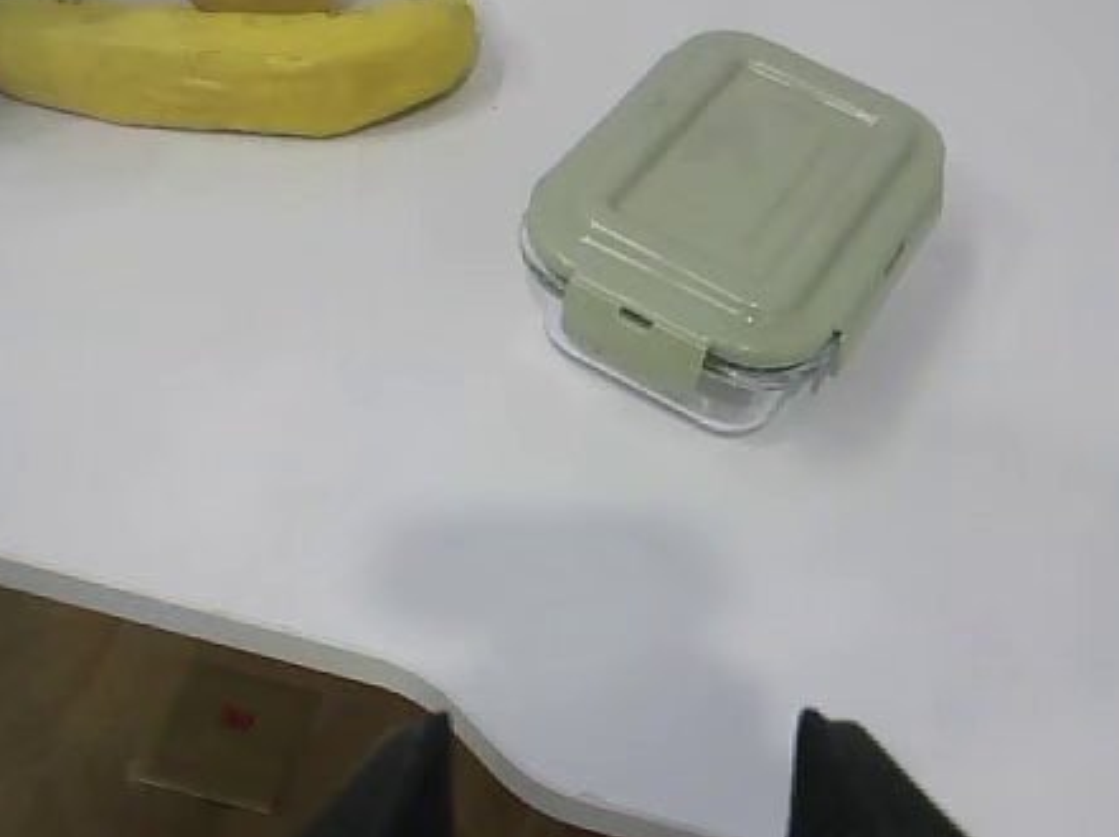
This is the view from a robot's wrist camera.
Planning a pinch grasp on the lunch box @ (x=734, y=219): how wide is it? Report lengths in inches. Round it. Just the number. 4
